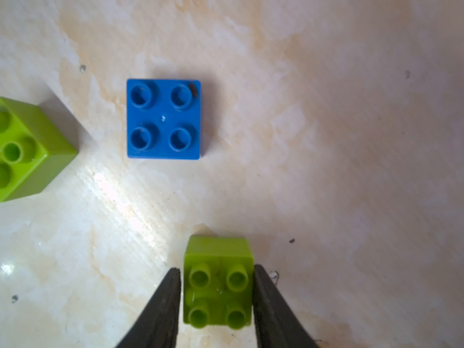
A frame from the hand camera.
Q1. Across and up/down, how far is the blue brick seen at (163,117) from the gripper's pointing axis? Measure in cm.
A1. It's 2.3 cm left and 6.8 cm up.

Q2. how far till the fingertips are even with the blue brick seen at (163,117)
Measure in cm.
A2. About 2.2 cm, forward only.

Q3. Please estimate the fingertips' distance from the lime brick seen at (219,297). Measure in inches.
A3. Estimated at 0.4 in.

